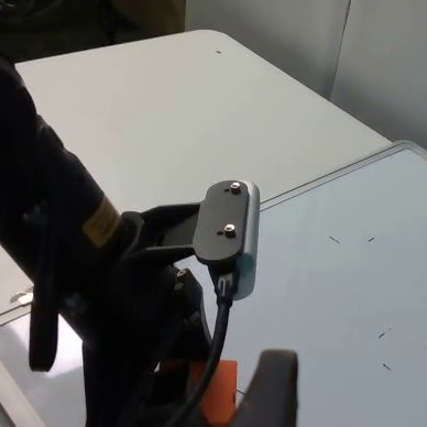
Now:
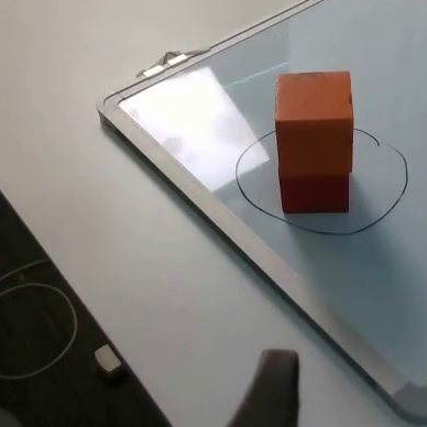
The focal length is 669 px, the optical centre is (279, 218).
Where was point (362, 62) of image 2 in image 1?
[253, 305]
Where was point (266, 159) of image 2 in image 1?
hidden
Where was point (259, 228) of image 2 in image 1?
out of view
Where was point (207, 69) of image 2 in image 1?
hidden
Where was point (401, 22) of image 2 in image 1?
[294, 263]
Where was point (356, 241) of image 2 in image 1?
out of view
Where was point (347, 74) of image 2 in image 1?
[231, 366]
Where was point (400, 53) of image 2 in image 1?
[290, 299]
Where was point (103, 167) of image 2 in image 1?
out of view
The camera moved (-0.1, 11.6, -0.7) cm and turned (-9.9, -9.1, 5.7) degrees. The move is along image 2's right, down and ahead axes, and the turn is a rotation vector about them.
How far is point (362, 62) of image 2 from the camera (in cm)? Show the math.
In image 1: (253, 305)
Lens distortion: small
With the camera's turn undone = (253, 305) rotated by (9.9, 9.1, -5.7) degrees = (363, 186)
Parallax in y = 186 - 62 = 124 px
Pixels from centre = 186 - 218 = -32 px
Depth = (focal length * move down - pixels from centre * move ahead) / parallax = (669 * 11.6 - (-32) * (-0.7)) / 124 = (7760.4 - 22.4) / 124 = 7738 / 124 = 62.4 cm
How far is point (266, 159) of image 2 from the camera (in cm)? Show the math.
In image 1: hidden, so can't triangulate
Depth: about 54.5 cm
